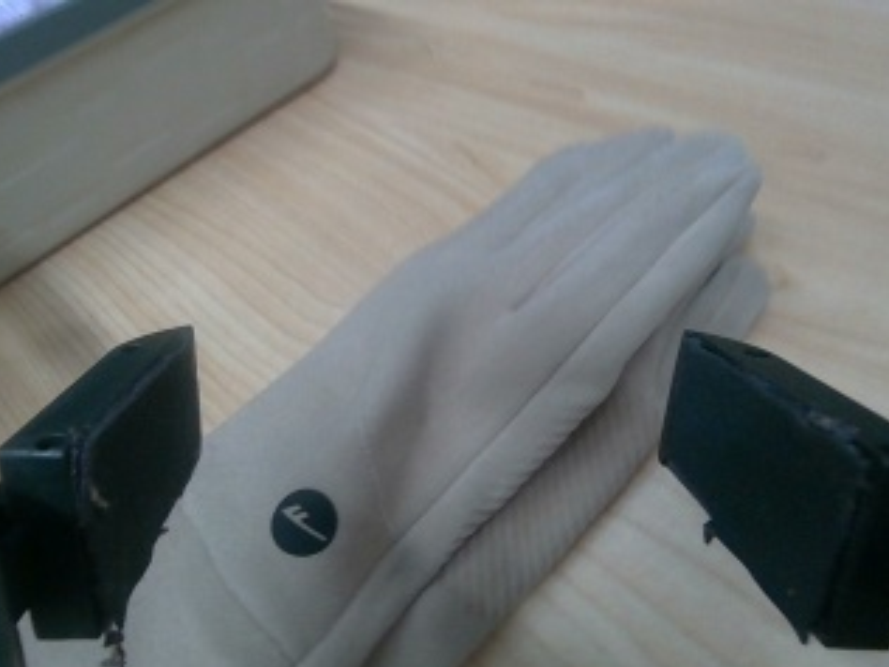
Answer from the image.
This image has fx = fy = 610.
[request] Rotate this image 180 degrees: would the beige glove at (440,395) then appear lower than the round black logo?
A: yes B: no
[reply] A
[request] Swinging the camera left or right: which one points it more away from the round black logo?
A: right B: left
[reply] A
